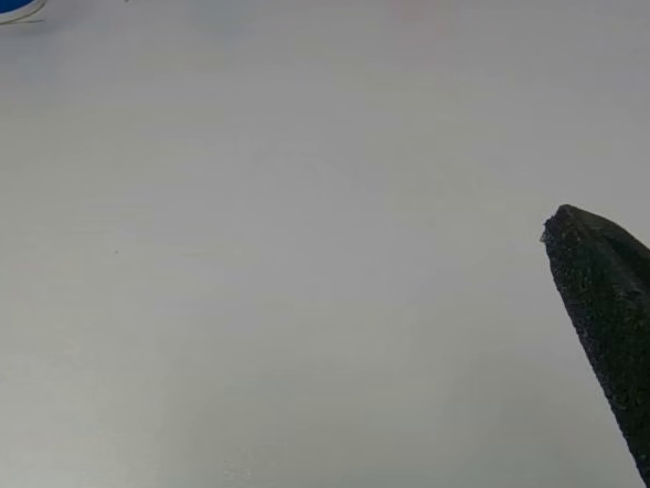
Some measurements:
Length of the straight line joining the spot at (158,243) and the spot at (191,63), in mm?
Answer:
158
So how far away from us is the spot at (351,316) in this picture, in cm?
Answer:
28
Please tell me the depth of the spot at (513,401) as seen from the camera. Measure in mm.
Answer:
249
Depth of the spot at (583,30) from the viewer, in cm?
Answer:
44
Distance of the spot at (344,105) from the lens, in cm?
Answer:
38
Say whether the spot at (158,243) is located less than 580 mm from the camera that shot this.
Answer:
Yes.
